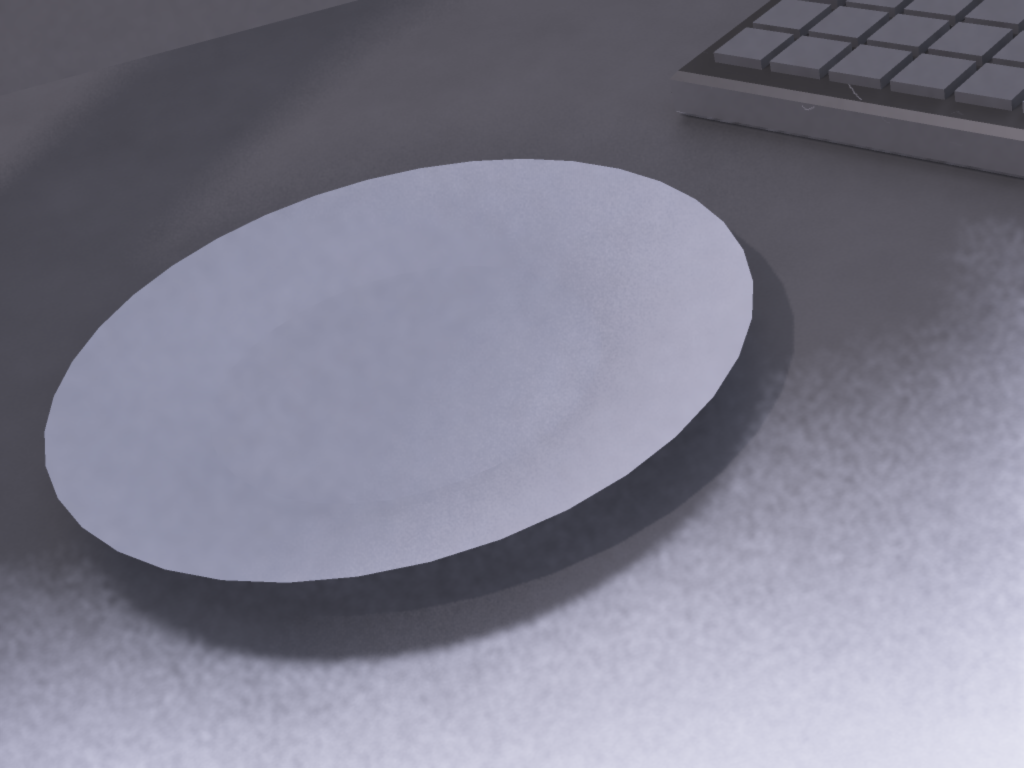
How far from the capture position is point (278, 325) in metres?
0.486

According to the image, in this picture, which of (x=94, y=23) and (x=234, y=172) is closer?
(x=234, y=172)

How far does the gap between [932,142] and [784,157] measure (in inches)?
1.65

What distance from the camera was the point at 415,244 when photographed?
0.498m

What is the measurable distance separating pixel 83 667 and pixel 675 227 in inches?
6.93

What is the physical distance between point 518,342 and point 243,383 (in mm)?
69

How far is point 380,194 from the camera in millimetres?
513

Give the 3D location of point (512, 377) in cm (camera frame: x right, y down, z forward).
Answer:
(0.0, -0.2, 44.4)

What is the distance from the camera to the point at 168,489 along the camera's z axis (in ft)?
1.393

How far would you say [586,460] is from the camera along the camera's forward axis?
0.397 meters

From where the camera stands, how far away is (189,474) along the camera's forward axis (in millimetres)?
432

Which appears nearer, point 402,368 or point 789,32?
point 402,368

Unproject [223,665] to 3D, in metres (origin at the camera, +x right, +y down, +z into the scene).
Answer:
(-0.059, 0.057, 0.388)

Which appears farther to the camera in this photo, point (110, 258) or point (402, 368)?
point (110, 258)

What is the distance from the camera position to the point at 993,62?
49.5cm

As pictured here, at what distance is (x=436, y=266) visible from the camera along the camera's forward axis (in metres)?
0.493

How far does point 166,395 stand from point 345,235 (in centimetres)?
7.2
